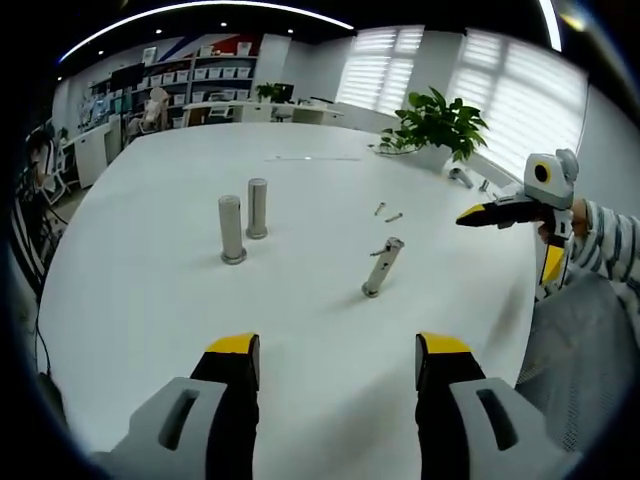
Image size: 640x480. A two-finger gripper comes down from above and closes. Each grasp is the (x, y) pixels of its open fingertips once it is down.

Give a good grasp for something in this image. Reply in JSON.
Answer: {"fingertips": [[203, 241], [256, 218]]}

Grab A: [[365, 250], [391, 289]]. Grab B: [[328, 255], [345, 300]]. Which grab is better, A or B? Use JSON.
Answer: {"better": "A", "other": "misses"}

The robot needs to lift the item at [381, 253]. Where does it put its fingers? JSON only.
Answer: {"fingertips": [[368, 255], [384, 283]]}

